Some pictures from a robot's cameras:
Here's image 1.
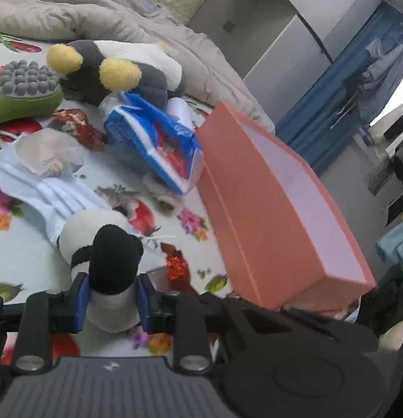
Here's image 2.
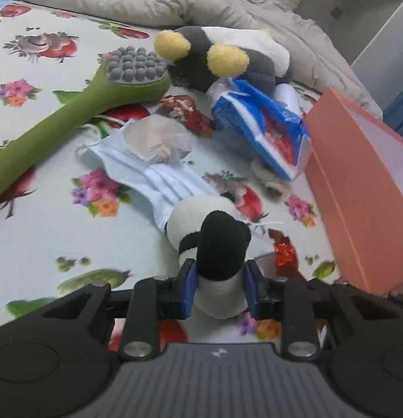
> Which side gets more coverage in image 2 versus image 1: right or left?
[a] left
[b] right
[a] left
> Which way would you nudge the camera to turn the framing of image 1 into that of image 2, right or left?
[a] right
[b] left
[b] left
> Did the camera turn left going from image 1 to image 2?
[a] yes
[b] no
[a] yes
